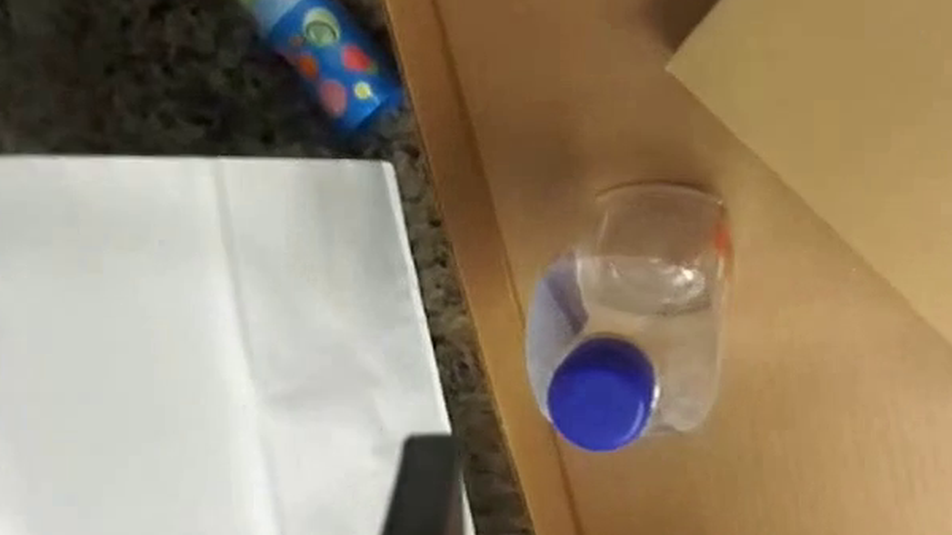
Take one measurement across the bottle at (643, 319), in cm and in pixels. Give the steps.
Real span ≈ 6.4 cm
Opposite edges: (528, 310), (722, 326)
Apparent span = √((722 - 528)² + (326 - 310)²) = 195 px
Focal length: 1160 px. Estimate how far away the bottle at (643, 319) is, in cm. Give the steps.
Distance from the camera = focal length · real span / apparent span = 1160 · 6.4 / 195 = 38.1 cm
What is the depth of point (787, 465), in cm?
52.4
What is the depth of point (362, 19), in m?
0.49
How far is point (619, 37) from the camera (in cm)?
47.4
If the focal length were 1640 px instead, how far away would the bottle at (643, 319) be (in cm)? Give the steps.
Distance from the camera = focal length · real span / apparent span = 1640 · 6.4 / 195 = 53.8 cm
